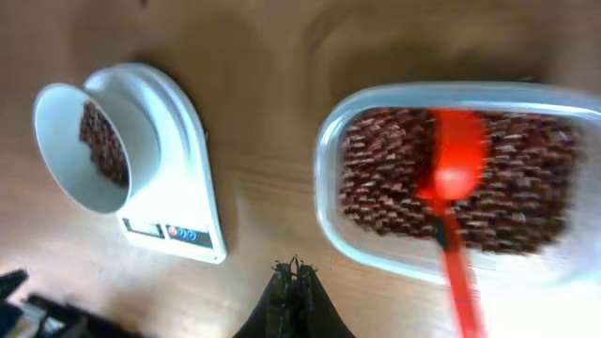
Input: If the robot turns its camera a little to the left, does the scale at pixel <180, 183> move toward the middle of the view?
Output: yes
Input: A hand reaching in from which edge of the photo is more likely to knock the bowl at pixel <64, 141>, right or left?
Output: left
Input: Assuming x increases rightward, does the bowl at pixel <64, 141> have a smaller x-coordinate than the image's centre pixel?
Output: yes
